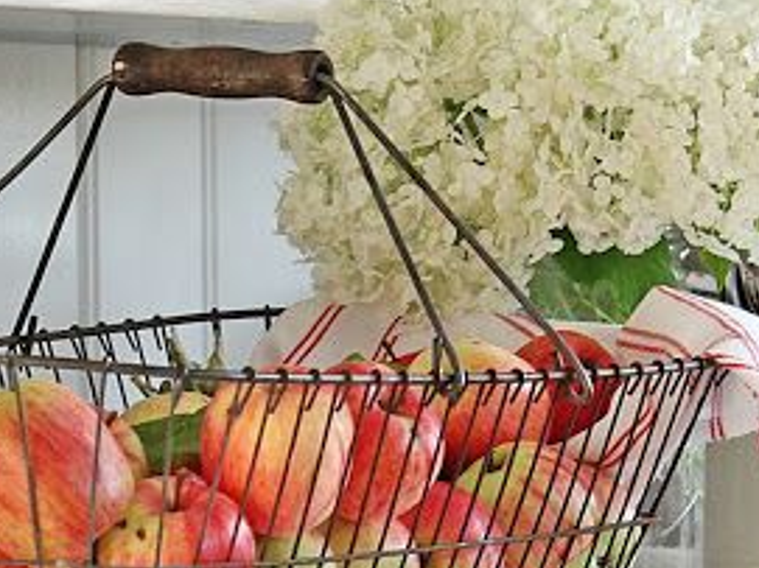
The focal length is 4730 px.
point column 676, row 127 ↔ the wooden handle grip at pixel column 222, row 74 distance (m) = 0.28
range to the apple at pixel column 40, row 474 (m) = 2.09
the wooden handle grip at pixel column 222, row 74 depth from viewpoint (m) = 2.24
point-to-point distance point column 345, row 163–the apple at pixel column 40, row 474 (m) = 0.47
